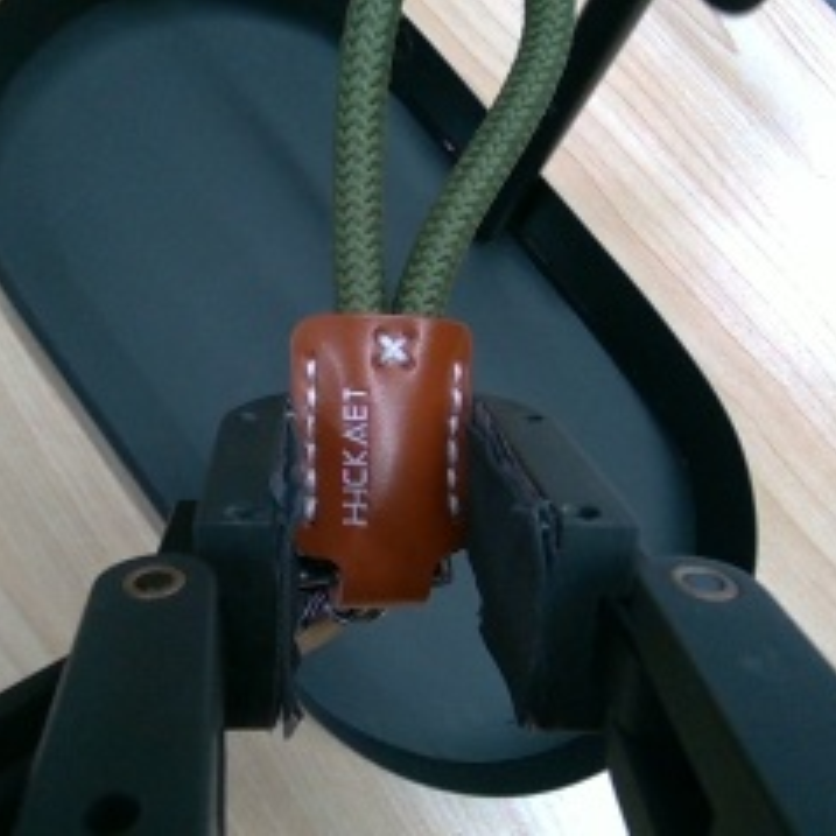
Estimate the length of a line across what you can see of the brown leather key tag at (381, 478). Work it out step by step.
Actual size: about 3.3 cm
Opposite edges: (381, 316), (381, 606)
Size in the image = 606 - 316 = 290 px
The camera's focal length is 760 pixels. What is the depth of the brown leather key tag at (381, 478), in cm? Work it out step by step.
Depth = focal length * actual size / size in the image = 760 * 3.3 / 290 = 8.6 cm
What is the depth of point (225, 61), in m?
0.269
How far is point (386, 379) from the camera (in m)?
0.085
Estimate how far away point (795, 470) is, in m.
0.252
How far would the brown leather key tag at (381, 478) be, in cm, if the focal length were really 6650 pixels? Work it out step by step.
Depth = focal length * actual size / size in the image = 6650 * 3.3 / 290 = 75.7 cm
